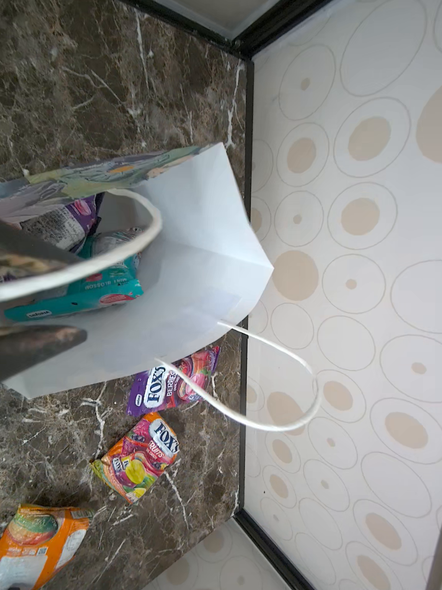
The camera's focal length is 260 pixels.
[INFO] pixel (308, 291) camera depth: 51.6 cm
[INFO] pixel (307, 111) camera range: 45.4 cm
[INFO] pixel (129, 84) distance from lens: 37.7 cm
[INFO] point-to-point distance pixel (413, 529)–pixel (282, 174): 66.6 cm
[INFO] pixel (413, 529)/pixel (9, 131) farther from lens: Pixel (413, 529)
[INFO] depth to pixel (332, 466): 53.3 cm
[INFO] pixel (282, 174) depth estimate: 51.3 cm
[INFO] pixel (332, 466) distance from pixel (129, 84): 76.5 cm
